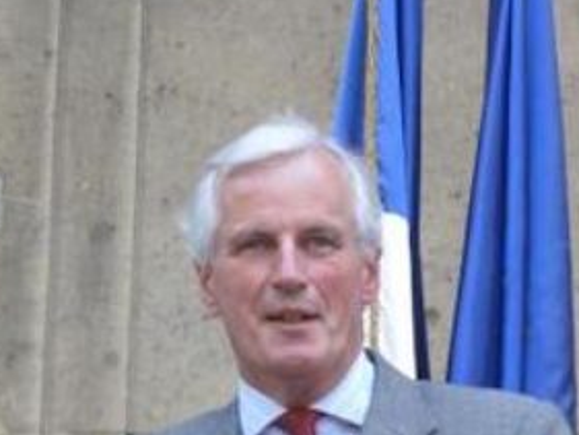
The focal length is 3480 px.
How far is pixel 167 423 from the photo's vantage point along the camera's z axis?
19.9 ft

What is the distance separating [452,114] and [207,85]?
1.45 ft

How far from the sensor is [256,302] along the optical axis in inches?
158

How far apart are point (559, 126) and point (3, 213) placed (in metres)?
1.19

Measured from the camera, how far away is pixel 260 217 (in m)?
4.03

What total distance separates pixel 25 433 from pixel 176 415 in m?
0.27

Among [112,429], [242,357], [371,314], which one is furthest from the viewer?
[112,429]

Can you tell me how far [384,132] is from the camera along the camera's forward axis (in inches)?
214

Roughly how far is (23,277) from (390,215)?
1.02m

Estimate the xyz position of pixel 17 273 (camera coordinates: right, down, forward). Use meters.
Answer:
(-0.48, 0.10, 6.15)

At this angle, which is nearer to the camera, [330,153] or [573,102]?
[330,153]

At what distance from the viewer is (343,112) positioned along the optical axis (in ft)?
18.0

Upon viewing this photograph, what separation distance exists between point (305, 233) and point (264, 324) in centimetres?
12

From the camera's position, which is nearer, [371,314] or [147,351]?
[371,314]

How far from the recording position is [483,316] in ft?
17.5

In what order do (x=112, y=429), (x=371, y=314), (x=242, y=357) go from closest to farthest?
(x=242, y=357) → (x=371, y=314) → (x=112, y=429)

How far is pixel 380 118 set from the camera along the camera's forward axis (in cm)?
545

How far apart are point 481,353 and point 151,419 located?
974 mm

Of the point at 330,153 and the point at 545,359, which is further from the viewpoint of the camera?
the point at 545,359

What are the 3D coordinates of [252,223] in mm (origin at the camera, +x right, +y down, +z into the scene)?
(-43, 7, 4032)

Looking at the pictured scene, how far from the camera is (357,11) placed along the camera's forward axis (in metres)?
5.60

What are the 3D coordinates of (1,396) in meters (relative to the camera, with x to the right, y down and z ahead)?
(-0.51, 0.32, 6.11)

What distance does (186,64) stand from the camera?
20.3 feet
